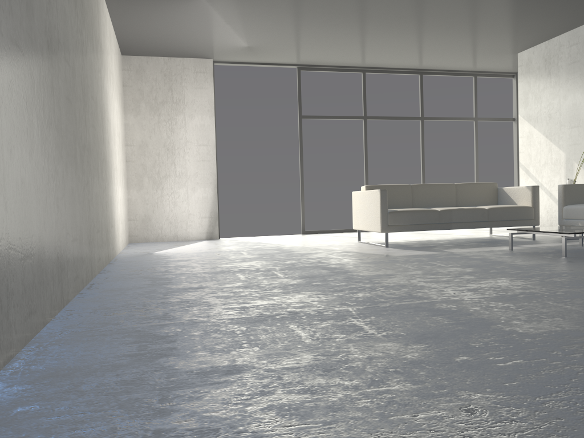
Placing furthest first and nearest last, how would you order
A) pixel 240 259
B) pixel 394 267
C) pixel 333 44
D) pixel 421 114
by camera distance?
pixel 421 114 > pixel 333 44 > pixel 240 259 > pixel 394 267

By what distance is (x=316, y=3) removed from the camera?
16.9 ft

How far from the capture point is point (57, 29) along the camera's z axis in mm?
2585

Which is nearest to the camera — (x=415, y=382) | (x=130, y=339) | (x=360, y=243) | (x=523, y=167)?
(x=415, y=382)

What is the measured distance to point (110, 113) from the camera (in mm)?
5063

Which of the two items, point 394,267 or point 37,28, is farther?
point 394,267

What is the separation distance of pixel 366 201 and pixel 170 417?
175 inches

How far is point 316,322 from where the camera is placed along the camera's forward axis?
204 centimetres

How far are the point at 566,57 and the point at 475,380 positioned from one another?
6272 millimetres

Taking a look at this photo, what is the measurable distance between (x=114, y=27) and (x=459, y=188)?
14.3ft

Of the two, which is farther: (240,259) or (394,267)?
(240,259)

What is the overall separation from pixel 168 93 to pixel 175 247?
90.4 inches

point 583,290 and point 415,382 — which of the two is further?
point 583,290

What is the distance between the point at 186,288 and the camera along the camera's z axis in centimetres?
297

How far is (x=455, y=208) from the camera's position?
5309 mm

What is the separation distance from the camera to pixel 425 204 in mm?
5857

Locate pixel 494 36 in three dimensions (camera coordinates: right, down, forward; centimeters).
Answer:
(254, -230, 636)

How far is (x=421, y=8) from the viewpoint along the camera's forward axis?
5.36 m

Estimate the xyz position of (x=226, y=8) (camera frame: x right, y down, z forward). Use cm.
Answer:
(-68, -217, 520)

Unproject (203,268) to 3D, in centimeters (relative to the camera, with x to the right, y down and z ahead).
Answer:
(-67, 38, 385)

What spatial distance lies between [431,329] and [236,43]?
533 cm

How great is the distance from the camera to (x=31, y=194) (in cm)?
197

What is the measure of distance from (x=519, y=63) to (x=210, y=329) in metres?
6.78
